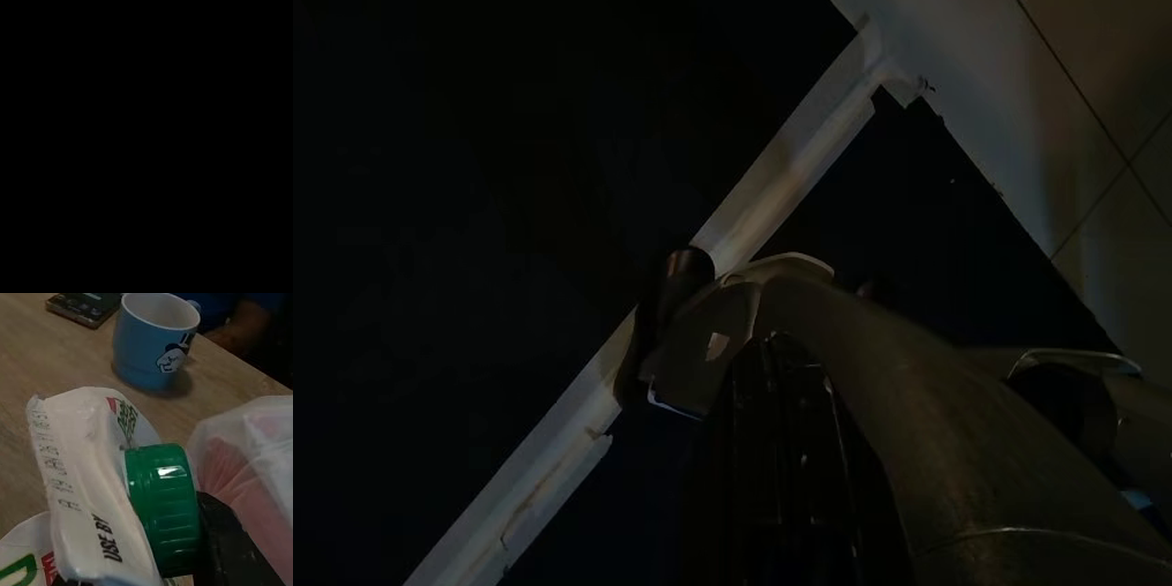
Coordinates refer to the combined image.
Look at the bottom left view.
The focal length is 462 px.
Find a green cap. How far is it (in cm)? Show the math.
Location: (161, 508)
Endpoints: (152, 445), (180, 574)
Size in the image = √((180 − 152)² + (574 − 445)²) = 132 px
True size ≈ 2.6 cm
Depth = focal length × true size ÷ size in the image = 462 × 2.6 ÷ 132 = 9.1 cm
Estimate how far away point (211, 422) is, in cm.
34.8
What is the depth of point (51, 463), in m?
0.082
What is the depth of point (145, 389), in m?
0.512
